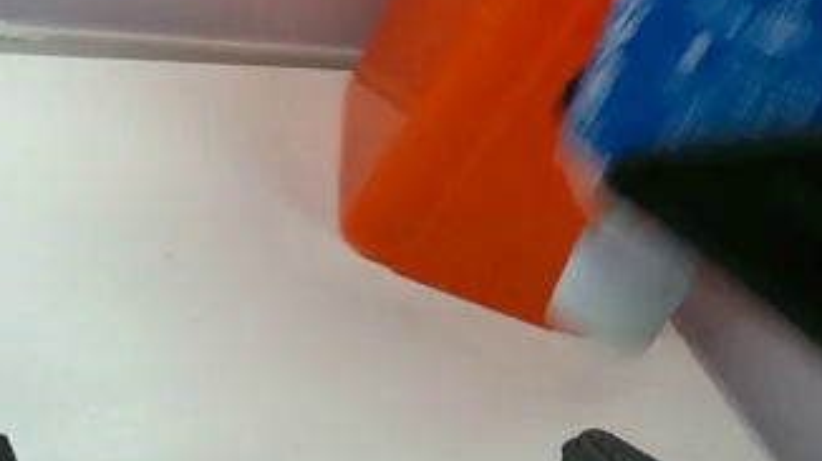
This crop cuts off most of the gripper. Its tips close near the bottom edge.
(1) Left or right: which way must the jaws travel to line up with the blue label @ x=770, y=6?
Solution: Right.
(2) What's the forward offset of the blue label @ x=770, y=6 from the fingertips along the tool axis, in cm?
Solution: Approximately 10.7 centimeters.
